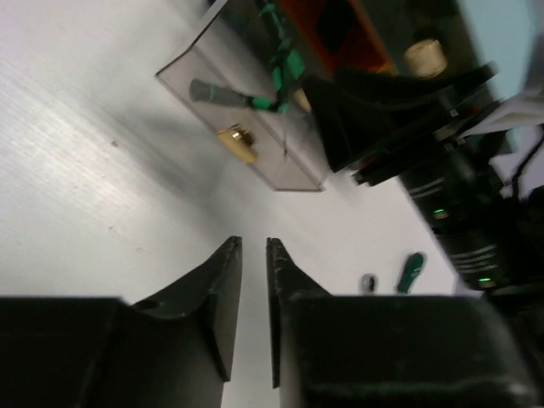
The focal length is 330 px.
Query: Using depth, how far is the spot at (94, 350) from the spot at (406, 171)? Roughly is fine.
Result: Roughly 9 in.
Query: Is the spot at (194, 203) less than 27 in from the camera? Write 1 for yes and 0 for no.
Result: 1
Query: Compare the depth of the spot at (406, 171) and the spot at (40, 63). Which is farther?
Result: The spot at (40, 63).
